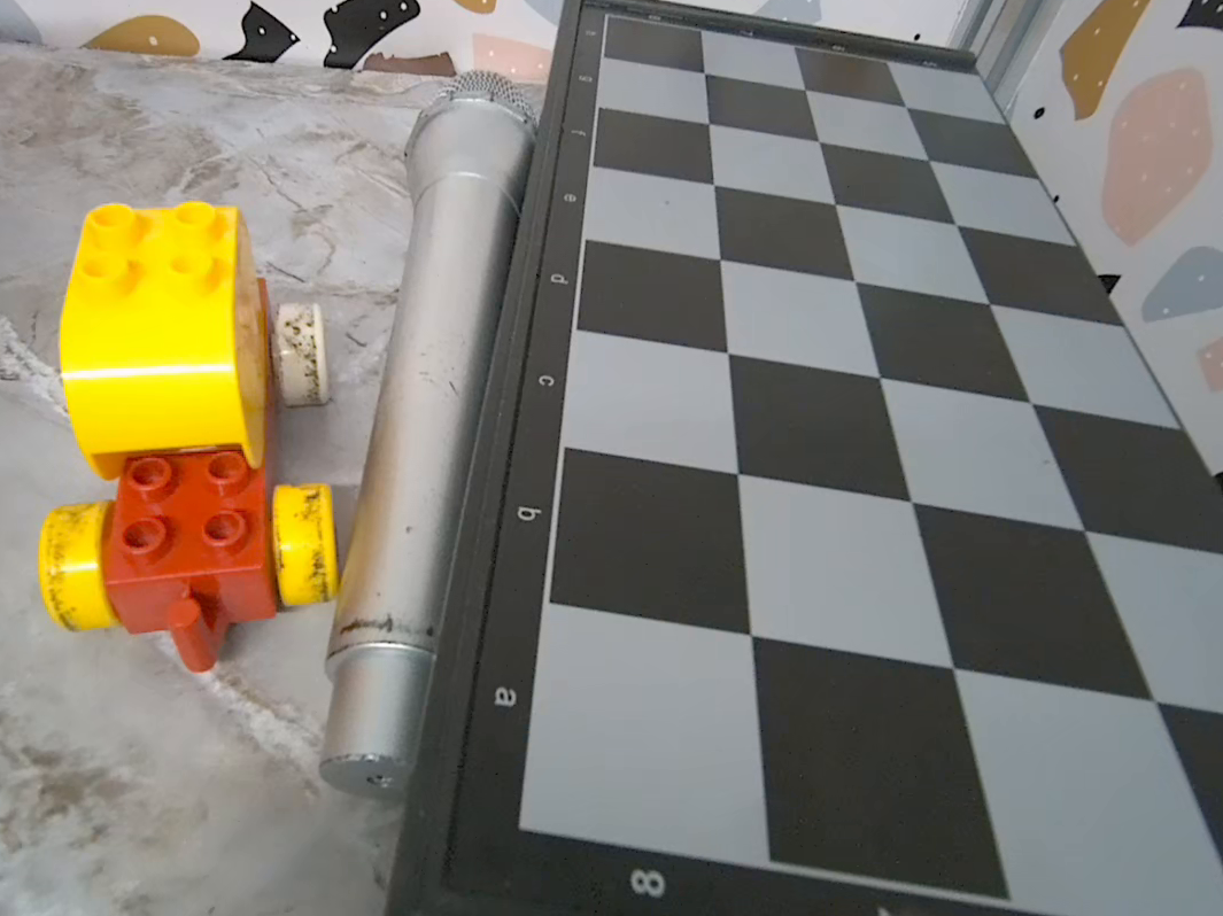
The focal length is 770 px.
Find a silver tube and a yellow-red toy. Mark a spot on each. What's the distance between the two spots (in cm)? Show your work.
Silver tube: at (474, 127), depth ~ 24.9 cm
Yellow-red toy: at (206, 548), depth ~ 16.4 cm
Gap in the image plane ~ 13.4 cm
Depth gap = 24.9 - 16.4 = 8.5 cm
Total distance = sqrt(gap in the image plane**2 + depth gap**2) = sqrt(13.4**2 + 8.5**2) = 15.9 cm
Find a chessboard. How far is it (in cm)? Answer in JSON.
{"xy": [872, 644], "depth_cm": 15.1}
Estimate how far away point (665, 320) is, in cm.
20.6
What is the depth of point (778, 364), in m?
0.199
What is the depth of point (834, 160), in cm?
26.7
